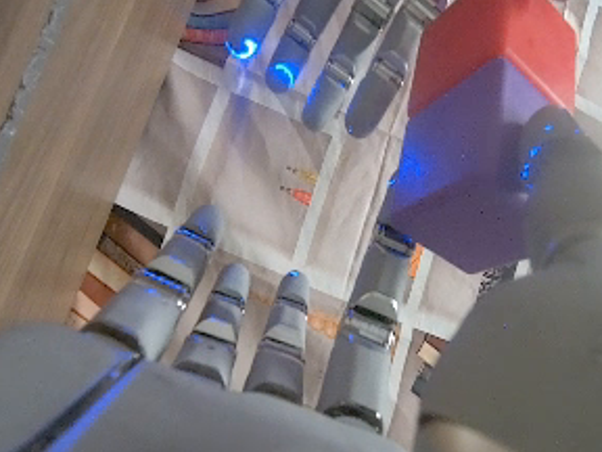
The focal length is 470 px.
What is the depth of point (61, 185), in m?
0.366
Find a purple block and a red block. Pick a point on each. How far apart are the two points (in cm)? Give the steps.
Purple block: at (460, 193), depth ≈ 12.8 cm
Red block: at (502, 21), depth ≈ 13.8 cm
Difference in the image plane ≈ 5.1 cm
Depth difference = 13.8 - 12.8 = 1.0 cm
Distance = √(difference in the image plane² + depth difference²) = √(5.1² + 1.0²) = 5.2 cm
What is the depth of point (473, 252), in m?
0.147
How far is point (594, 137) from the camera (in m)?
0.656
